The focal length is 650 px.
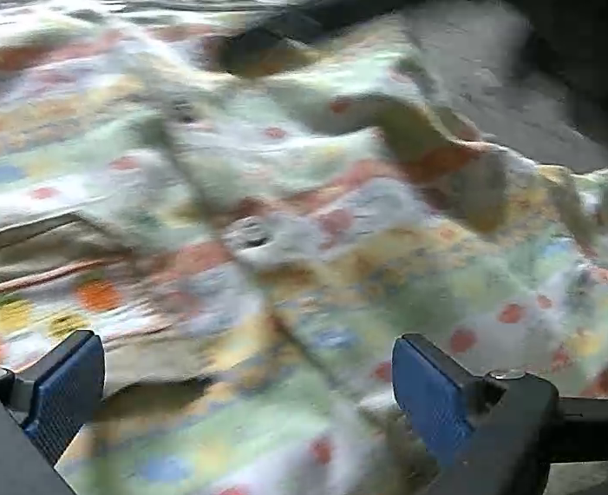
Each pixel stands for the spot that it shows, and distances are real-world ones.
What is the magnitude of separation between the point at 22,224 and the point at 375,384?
0.394ft

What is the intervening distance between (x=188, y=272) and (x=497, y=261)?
0.131m

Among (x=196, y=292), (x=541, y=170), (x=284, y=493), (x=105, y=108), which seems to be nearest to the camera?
(x=284, y=493)

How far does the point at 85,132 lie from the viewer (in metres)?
0.233

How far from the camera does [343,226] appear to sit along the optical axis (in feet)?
0.795

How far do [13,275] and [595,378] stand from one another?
0.207 metres

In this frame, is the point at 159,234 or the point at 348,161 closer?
the point at 159,234

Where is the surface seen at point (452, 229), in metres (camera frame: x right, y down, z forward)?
(0.062, -0.007, 0.265)

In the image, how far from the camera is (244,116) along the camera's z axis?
26.8cm

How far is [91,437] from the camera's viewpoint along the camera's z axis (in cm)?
15.1

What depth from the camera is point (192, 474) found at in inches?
5.88

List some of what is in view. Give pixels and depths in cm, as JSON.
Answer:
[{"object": "patterned garment", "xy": [160, 202], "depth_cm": 21.8}]

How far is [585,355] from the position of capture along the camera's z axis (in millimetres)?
234

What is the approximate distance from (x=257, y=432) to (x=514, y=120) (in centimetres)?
27.0

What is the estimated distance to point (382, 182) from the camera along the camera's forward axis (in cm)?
27.0

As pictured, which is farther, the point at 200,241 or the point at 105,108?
the point at 105,108

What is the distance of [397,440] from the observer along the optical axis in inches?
6.83

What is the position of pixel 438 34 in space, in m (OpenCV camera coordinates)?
(0.092, -0.140, 0.408)
